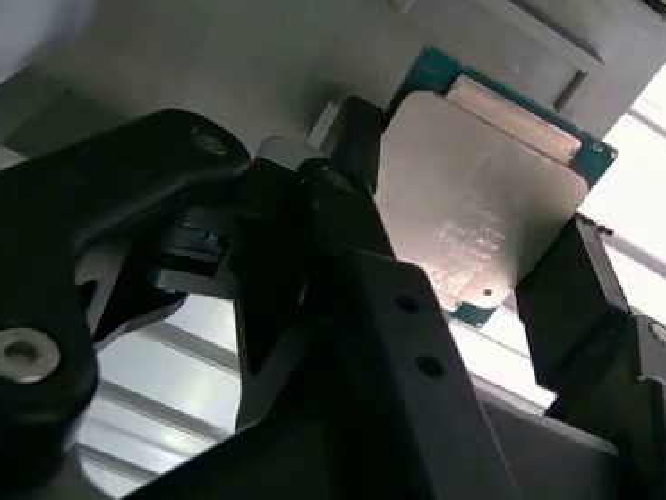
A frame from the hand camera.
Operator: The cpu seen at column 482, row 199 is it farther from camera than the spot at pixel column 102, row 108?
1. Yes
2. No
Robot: 2. No
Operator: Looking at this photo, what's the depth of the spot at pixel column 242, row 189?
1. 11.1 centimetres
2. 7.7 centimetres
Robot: 1. 11.1 centimetres
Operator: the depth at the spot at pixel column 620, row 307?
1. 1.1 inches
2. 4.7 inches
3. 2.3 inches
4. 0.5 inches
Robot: 2. 4.7 inches
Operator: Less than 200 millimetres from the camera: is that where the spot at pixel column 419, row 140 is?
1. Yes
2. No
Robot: 1. Yes
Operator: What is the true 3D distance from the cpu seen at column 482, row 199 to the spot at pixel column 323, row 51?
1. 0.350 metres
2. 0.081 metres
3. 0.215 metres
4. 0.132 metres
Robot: 2. 0.081 metres
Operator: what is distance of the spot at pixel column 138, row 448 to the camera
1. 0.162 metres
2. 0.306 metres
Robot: 2. 0.306 metres
